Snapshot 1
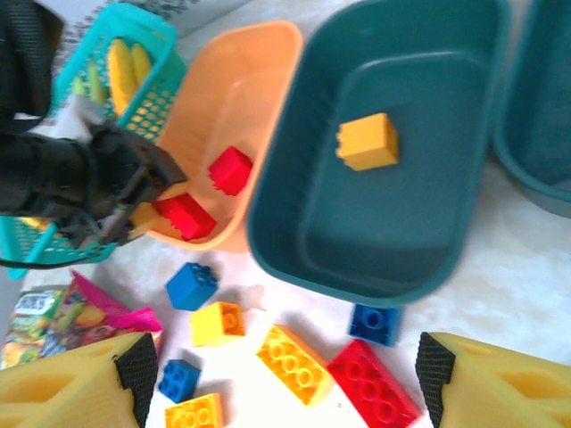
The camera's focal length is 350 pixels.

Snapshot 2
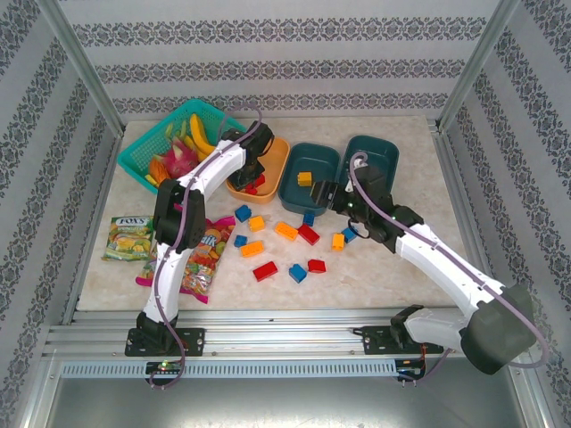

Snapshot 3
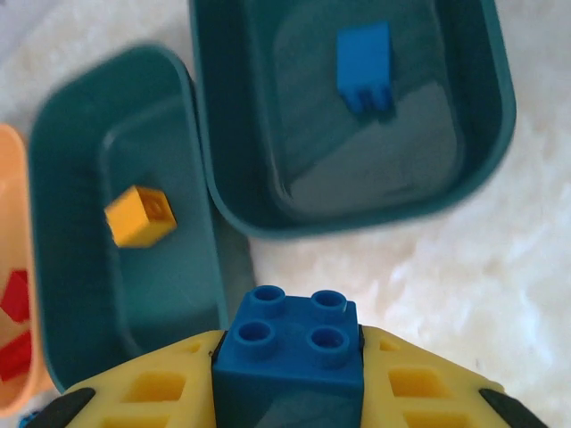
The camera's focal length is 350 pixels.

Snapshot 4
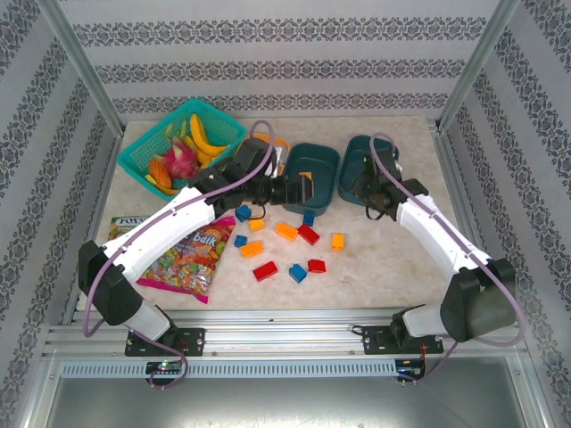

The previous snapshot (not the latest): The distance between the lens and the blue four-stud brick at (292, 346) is 71 millimeters.
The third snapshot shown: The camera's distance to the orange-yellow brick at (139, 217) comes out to 272 millimeters.
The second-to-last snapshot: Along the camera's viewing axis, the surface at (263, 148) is 266 millimeters out.
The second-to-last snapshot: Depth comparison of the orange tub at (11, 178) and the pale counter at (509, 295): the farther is the orange tub.
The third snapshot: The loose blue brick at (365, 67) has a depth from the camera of 213 millimeters.
